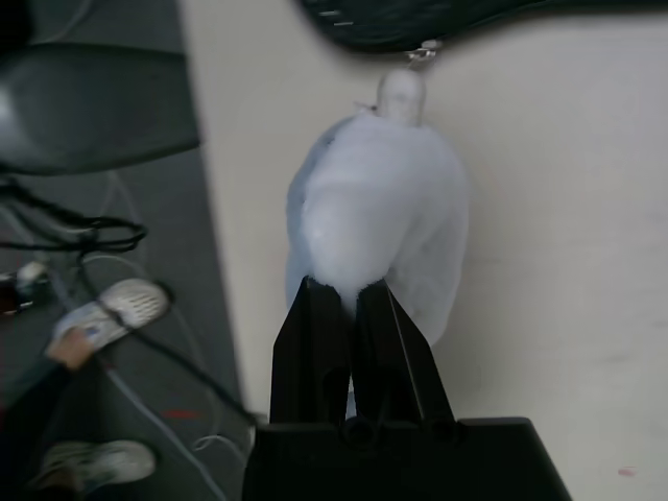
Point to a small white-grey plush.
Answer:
(376, 209)

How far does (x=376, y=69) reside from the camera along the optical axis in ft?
0.70

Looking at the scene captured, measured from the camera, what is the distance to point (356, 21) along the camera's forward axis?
0.19 meters

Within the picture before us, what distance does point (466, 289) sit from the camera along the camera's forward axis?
23.3 cm

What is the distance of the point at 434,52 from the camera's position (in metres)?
0.20
